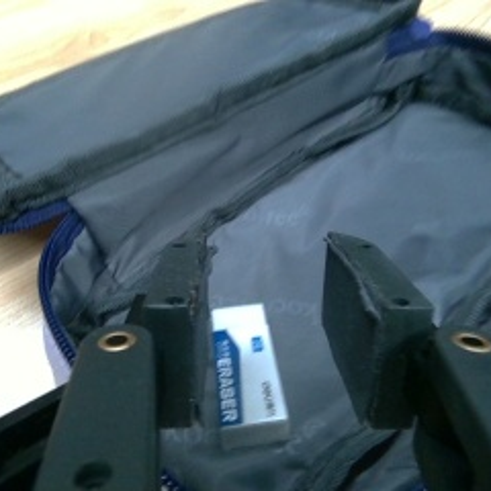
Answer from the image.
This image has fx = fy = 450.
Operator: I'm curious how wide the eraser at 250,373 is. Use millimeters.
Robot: About 19 millimeters.
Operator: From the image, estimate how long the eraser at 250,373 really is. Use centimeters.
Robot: It's 4.1 centimeters long.
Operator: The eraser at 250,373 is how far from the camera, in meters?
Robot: It's 0.134 meters away.
